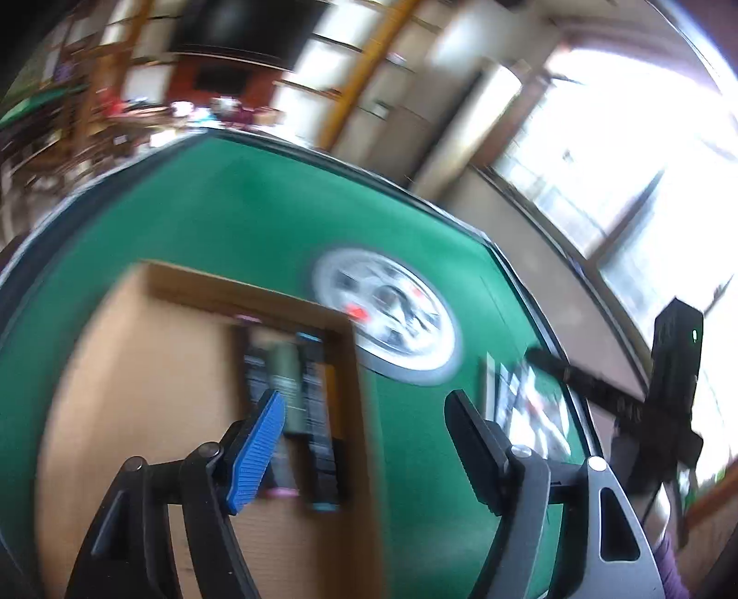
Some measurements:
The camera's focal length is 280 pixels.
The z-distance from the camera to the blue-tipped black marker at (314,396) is 21 cm.
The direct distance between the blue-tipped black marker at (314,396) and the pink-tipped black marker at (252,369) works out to 5 cm.
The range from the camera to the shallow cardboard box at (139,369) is 16 cm.
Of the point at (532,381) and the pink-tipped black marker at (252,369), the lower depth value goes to the pink-tipped black marker at (252,369).
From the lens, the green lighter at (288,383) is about 21 cm away.
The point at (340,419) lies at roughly 21 cm from the camera.
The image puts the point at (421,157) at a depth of 187 cm.
